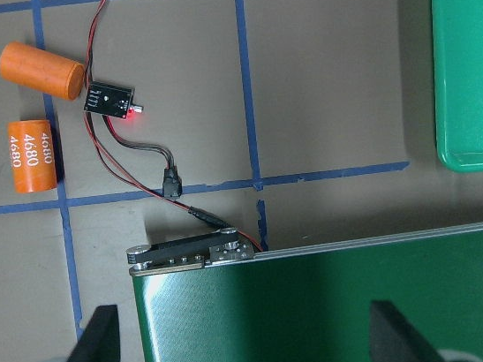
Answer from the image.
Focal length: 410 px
> Does the plain orange cylinder located at column 34, row 68 stretch wider than 0.81 in? Write 1 for yes and 0 for no.
1
